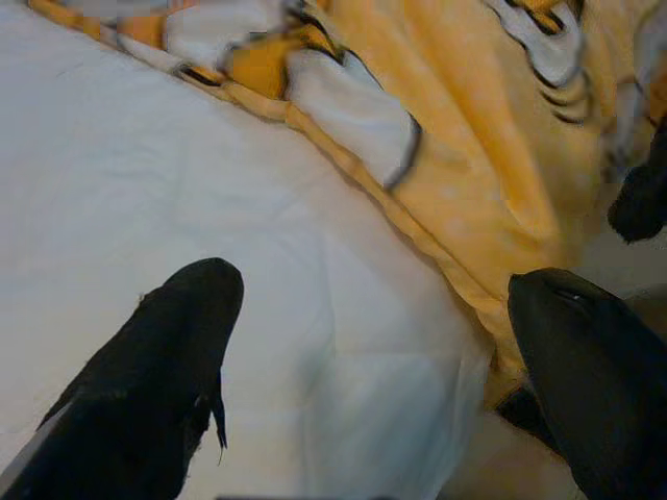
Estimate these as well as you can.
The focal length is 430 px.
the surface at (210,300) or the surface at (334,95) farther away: The surface at (334,95)
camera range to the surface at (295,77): 11.6 inches
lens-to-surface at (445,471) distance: 11.7 inches
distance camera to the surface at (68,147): 13.5 inches
